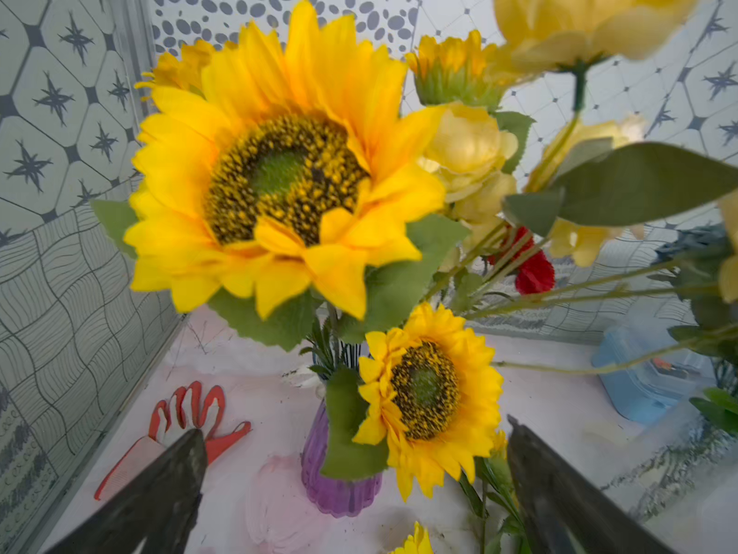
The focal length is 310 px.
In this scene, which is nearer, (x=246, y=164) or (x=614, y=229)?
(x=246, y=164)

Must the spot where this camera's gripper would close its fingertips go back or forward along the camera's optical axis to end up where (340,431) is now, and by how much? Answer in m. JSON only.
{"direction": "forward", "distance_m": 0.068}

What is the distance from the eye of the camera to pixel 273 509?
1.237 ft

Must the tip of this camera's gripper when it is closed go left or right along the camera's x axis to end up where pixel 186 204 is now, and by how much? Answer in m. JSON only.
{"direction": "left", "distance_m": 0.051}

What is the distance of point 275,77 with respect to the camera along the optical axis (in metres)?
0.091

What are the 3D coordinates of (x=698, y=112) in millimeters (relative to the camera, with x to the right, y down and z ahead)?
(525, -246, 510)

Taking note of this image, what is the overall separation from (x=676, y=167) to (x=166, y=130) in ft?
0.554

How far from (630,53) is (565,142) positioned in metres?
0.040

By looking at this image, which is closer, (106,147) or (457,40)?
(457,40)

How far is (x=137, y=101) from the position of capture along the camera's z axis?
17.59 inches

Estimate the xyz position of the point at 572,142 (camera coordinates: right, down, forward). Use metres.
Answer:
(0.093, -0.057, 0.144)

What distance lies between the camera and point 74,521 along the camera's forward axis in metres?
0.332

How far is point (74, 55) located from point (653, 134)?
83.6cm

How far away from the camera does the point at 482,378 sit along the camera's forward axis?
183 millimetres

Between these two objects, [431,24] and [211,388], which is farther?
[211,388]

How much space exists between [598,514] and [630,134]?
14.4 cm

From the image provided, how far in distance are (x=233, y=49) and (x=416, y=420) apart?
6.77 inches

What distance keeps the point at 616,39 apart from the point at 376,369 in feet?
0.483

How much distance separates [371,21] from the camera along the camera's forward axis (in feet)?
1.429

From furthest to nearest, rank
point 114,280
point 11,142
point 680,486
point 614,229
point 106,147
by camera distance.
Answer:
1. point 114,280
2. point 106,147
3. point 680,486
4. point 11,142
5. point 614,229

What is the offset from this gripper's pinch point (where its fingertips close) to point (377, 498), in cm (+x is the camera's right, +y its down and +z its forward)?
(1.4, 21.8, 31.0)

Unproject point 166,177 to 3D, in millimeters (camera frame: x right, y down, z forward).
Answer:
(-60, -28, 89)

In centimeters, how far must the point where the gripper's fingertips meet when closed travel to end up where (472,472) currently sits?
9.9

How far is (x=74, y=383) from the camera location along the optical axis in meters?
0.403

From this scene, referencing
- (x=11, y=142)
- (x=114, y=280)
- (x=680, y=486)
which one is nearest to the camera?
(x=11, y=142)

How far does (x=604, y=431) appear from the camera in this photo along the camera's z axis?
1.783ft

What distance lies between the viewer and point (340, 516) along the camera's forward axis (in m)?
0.372
